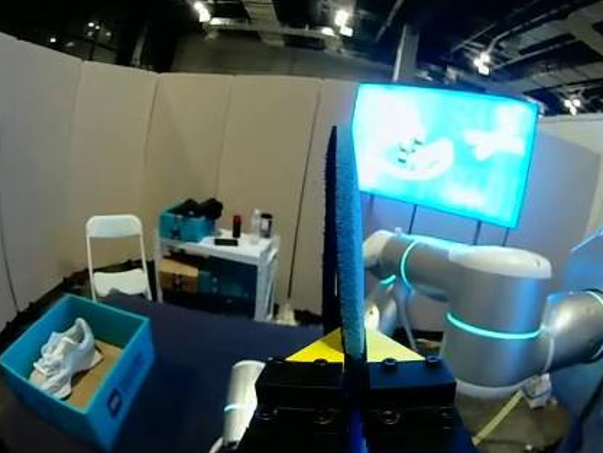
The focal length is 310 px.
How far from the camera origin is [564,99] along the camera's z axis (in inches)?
183.62

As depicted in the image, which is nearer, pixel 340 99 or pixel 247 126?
pixel 340 99

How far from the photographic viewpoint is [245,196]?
2.357 m

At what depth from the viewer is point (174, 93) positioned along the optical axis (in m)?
2.357

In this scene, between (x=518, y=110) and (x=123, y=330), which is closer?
(x=123, y=330)

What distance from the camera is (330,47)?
5.979m

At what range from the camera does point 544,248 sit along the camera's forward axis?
188.6 centimetres

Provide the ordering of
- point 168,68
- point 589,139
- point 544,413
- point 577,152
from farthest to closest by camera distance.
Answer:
1. point 168,68
2. point 589,139
3. point 577,152
4. point 544,413

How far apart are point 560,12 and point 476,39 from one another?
2.045m

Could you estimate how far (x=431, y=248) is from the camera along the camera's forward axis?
0.443 m

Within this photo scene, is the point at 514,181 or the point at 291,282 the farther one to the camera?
the point at 291,282

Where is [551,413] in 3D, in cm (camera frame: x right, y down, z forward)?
(163.9, 137.1, 128.6)

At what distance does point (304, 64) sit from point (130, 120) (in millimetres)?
5013

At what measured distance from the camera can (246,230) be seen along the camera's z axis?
2.395 metres

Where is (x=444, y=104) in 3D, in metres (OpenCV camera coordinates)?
(0.727, -0.637, 1.374)

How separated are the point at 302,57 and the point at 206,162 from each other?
16.580 feet

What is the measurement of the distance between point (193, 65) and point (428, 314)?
7052 mm

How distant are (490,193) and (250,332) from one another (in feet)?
4.136

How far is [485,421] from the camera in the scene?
136.7 centimetres

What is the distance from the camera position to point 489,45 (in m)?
4.352

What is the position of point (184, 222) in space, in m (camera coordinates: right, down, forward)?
(-0.747, -0.020, 1.843)

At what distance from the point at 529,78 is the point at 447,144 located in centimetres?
600.1

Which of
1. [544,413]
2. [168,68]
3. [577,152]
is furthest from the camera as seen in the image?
[168,68]
